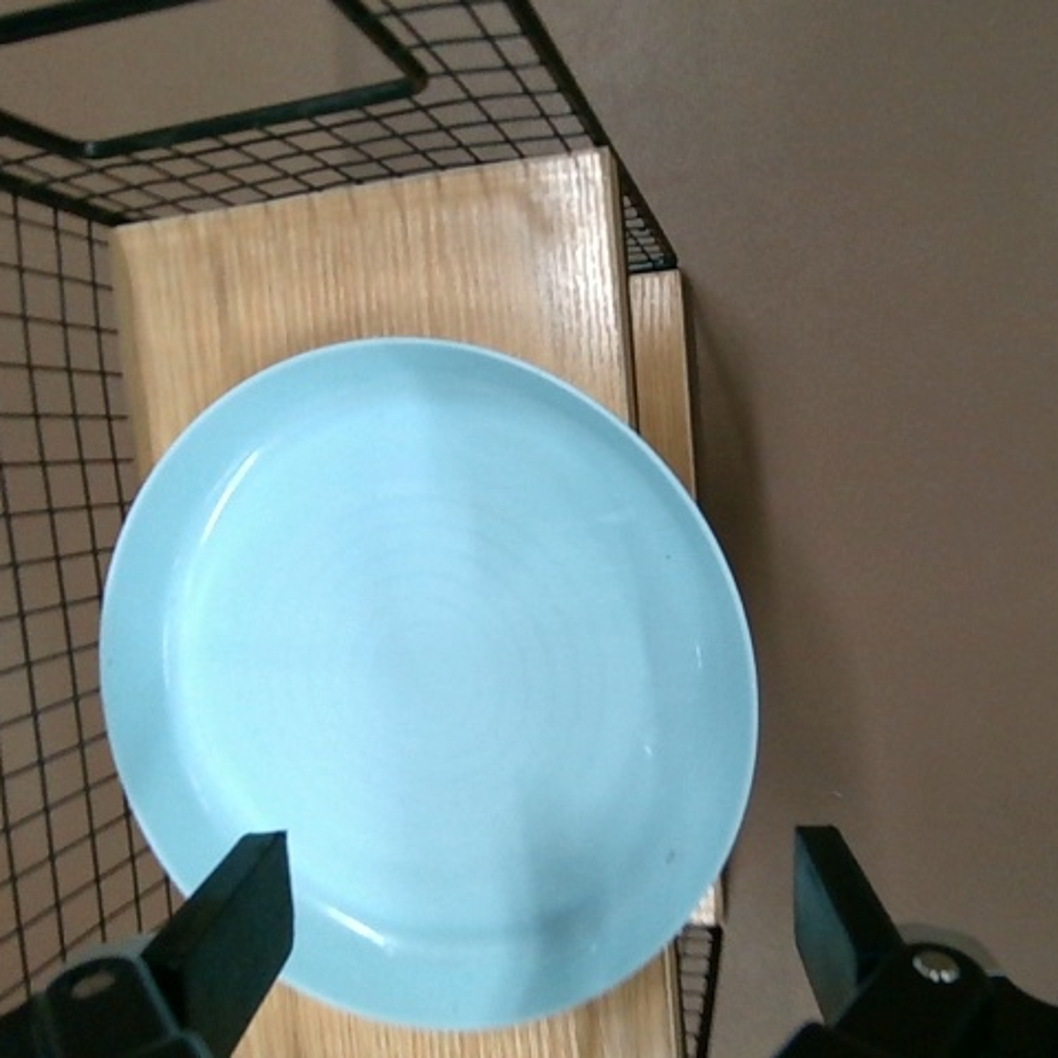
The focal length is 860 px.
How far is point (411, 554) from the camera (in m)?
0.223
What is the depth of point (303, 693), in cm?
23.4
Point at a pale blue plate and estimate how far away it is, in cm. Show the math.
Location: (424, 618)
Edge pixels: (170, 452), (690, 908)
Apparent size = sqrt((690 - 170)^2 + (908 - 452)^2) = 692 px
Real size ≈ 17.0 cm
Distance from the camera = focal length * real size / apparent size = 860 * 17.0 / 692 = 21.1 cm
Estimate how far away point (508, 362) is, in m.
0.191
